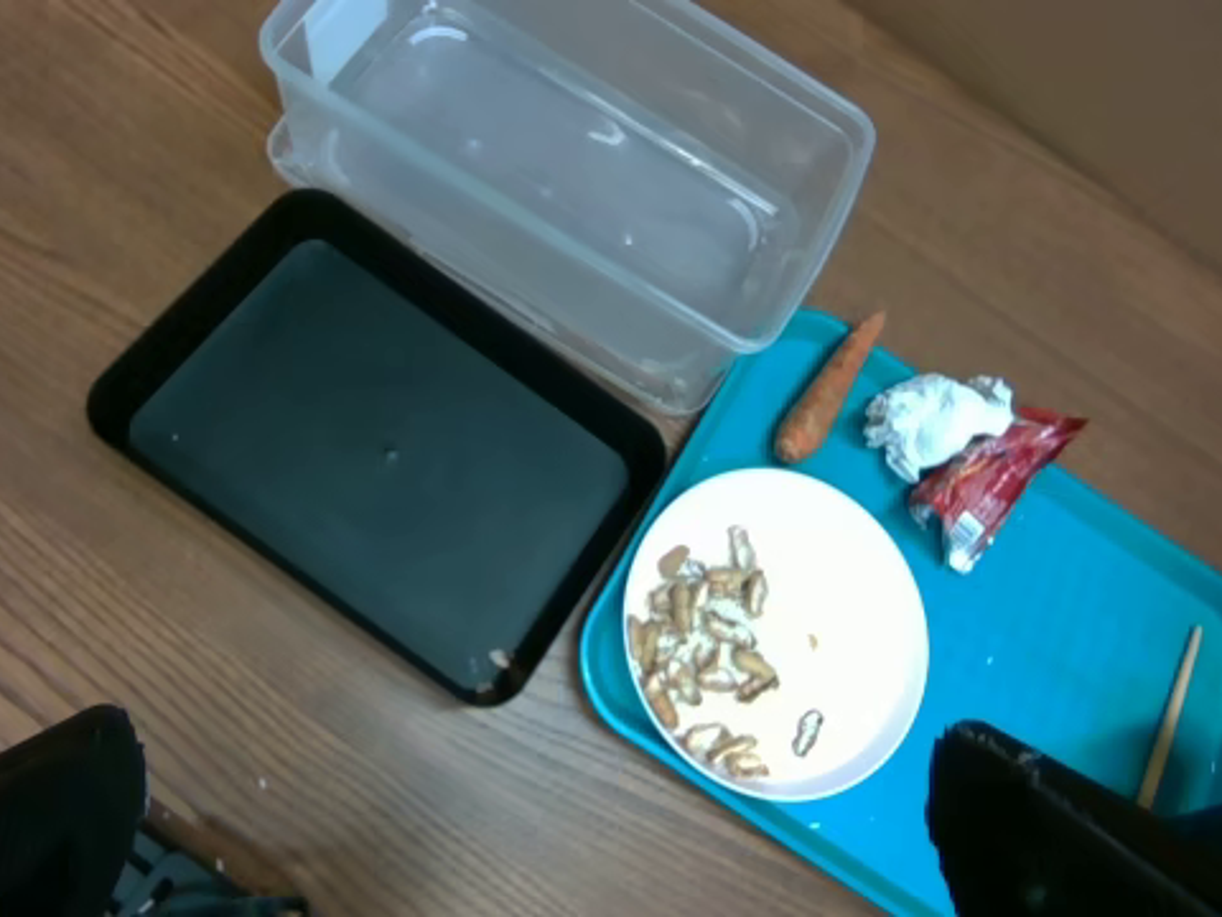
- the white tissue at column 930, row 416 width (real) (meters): 0.053
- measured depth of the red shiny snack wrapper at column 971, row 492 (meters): 0.514
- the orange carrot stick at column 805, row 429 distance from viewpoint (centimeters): 50.5
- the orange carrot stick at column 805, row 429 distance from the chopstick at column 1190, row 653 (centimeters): 30.7
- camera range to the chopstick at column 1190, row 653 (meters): 0.540
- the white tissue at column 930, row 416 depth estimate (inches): 20.1
